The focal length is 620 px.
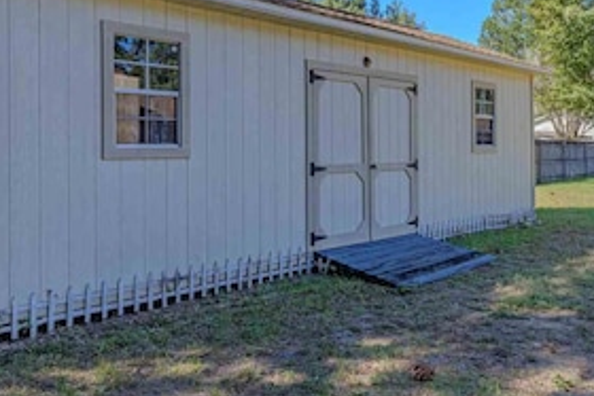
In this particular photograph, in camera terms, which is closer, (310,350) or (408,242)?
(310,350)

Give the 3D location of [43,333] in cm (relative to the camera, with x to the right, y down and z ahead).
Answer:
(-190, 101, 510)

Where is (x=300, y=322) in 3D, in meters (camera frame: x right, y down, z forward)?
(0.06, 1.00, 5.18)

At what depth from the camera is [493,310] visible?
17.5 feet

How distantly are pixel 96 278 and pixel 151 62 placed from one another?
1.92 metres

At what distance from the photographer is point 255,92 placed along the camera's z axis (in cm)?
644

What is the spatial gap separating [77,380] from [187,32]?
3.18 m

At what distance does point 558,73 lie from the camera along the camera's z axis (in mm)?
15160

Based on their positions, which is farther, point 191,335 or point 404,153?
point 404,153

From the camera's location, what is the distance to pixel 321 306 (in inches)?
225

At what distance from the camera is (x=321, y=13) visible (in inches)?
271

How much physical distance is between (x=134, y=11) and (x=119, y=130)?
1.04 meters

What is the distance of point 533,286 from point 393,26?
4.04 meters

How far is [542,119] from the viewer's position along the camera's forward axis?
3396cm

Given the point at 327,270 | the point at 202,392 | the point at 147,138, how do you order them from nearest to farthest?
1. the point at 202,392
2. the point at 147,138
3. the point at 327,270

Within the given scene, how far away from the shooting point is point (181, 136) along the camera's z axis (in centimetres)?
582

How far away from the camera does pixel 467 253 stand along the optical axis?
755 cm

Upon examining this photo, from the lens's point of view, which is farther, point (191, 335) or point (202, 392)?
point (191, 335)

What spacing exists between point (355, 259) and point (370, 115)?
1877 mm

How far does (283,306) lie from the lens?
18.8 ft

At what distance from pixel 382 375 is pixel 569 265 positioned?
4.07 meters

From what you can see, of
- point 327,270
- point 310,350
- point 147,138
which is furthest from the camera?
point 327,270

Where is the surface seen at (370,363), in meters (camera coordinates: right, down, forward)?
(0.51, 1.08, 4.18)
